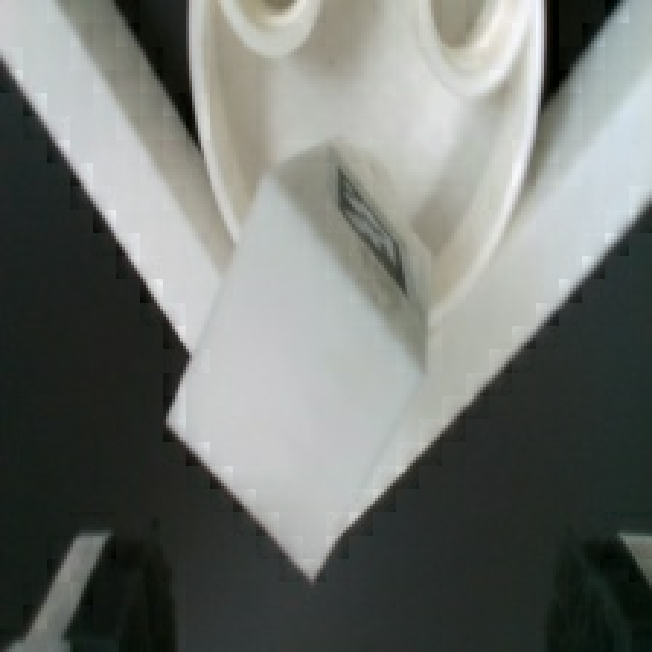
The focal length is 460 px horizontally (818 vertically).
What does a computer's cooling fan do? It moves air through the computer to keep its parts from overheating.
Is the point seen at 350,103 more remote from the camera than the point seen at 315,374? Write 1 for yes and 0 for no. 1
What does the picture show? A white block with a dark label sits where two white bars meet in a V, beside a rounded white piece with two rings, against a dark background.
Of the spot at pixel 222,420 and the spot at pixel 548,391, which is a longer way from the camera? spot at pixel 548,391
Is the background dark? Yes, the background is dark.
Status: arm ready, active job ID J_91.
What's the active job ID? J_91
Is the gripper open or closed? It looks open.
